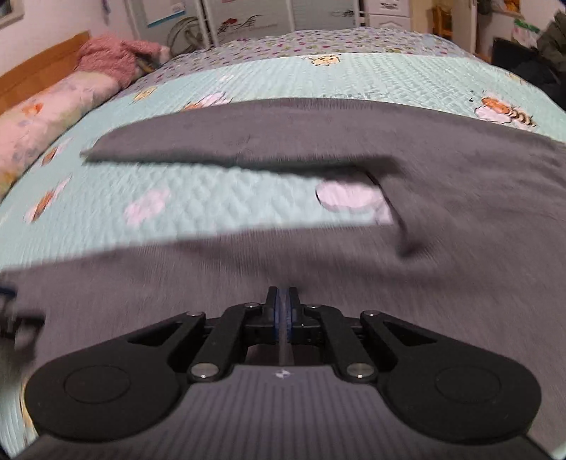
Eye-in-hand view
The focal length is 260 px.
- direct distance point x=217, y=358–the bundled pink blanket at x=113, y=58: 145.2 centimetres.
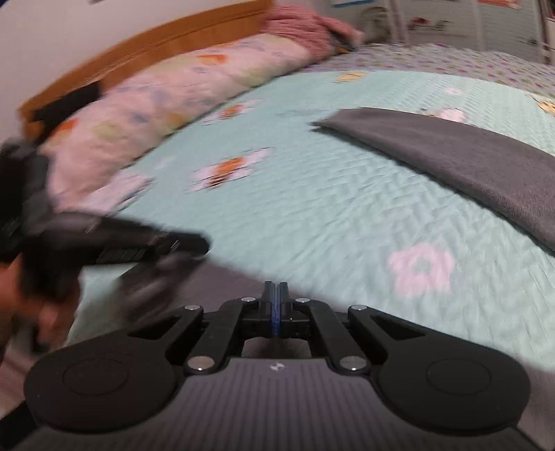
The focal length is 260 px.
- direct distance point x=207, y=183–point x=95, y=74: 112.8 centimetres.
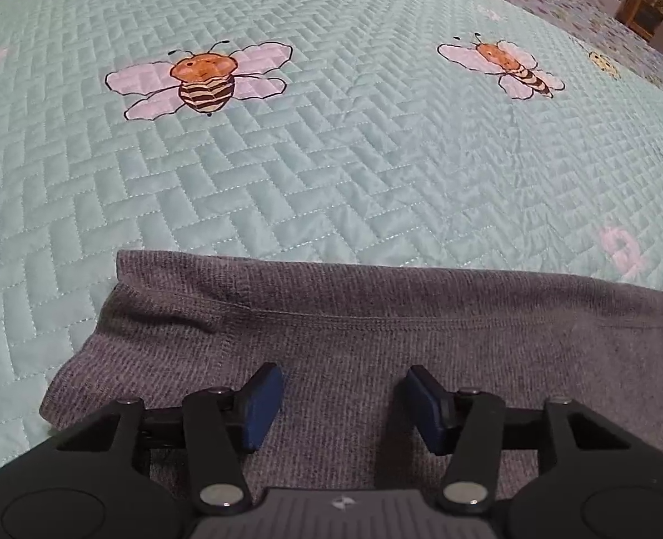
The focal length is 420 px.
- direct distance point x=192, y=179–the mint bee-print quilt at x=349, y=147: 9.8 centimetres.
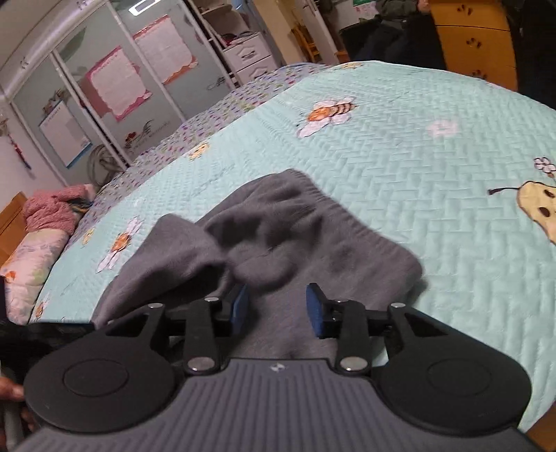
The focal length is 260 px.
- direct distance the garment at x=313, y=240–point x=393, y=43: 125.0 centimetres.
